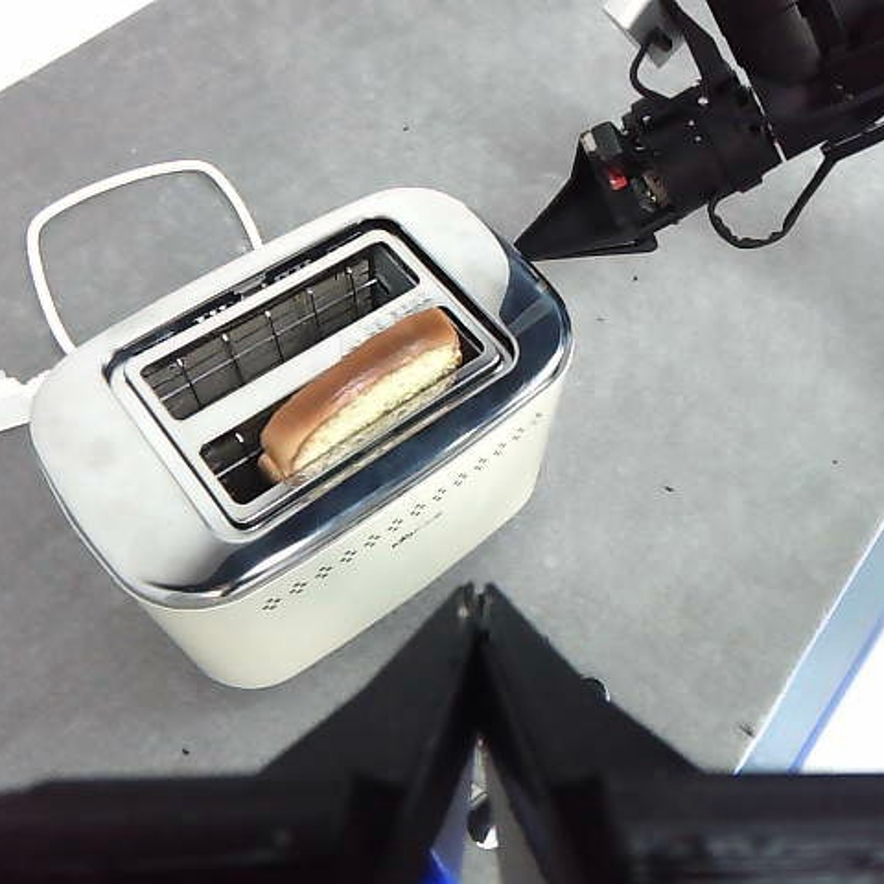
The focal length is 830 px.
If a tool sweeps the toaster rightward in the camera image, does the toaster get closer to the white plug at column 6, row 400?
No

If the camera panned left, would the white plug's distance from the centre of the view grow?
No

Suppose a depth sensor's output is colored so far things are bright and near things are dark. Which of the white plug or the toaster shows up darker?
The toaster

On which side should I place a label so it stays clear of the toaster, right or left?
Right

